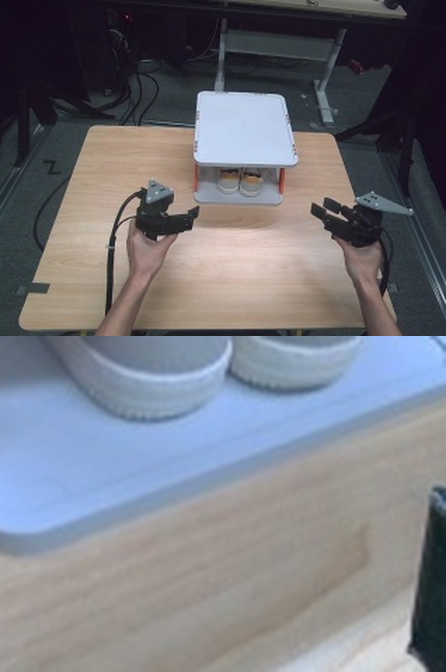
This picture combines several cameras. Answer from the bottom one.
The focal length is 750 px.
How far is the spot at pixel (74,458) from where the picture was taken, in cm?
26.0 cm

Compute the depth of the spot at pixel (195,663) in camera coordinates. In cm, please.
23.3 cm

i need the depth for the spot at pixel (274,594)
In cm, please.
25.8 cm

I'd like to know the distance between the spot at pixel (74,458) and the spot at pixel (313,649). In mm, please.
102 mm

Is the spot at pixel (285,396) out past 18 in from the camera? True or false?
False

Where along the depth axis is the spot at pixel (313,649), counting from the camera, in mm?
248 mm

